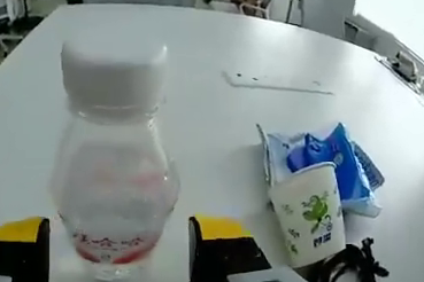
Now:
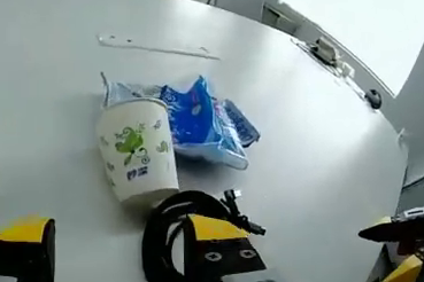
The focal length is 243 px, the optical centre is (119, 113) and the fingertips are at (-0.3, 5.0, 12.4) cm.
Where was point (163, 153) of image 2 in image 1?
[340, 217]
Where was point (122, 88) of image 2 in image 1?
[274, 140]
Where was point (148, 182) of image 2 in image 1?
[330, 247]
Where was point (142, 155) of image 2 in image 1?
[327, 222]
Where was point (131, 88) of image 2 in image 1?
[281, 139]
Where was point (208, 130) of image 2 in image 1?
[354, 182]
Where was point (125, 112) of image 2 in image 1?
[310, 180]
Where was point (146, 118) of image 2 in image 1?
[328, 185]
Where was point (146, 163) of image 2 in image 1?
[330, 229]
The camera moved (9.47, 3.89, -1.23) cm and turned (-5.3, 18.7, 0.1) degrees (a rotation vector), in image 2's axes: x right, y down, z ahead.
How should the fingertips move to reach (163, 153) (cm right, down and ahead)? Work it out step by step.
Match in image 1: (340, 217)
Lens distortion: too large to triangulate
Estimated depth ≈ 19.2 cm
Right of the camera = (x - centre x) * depth / focal length = (163 - 119) * 19.2 / 243 = 3.5 cm
Down from the camera = (y - centre y) * depth / focal length = (153 - 113) * 19.2 / 243 = 3.2 cm
Offset = (right, down, depth) - fingertips = (3.5, 3.2, 19.2) - (-0.3, 5.0, 12.4) = (3.8, -1.8, 6.8) cm
Between the fingers? no
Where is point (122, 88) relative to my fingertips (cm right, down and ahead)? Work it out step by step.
Match in image 1: (274, 140)
Lens distortion: too large to triangulate
Estimated depth ≈ 32.4 cm
Right of the camera = (x - centre x) * depth / focal length = (122 - 119) * 32.4 / 243 = 0.4 cm
Down from the camera = (y - centre y) * depth / focal length = (88 - 113) * 32.4 / 243 = -3.3 cm
Offset = (right, down, depth) - fingertips = (0.4, -3.3, 32.4) - (-0.3, 5.0, 12.4) = (0.7, -8.3, 20.0) cm
Between the fingers? no
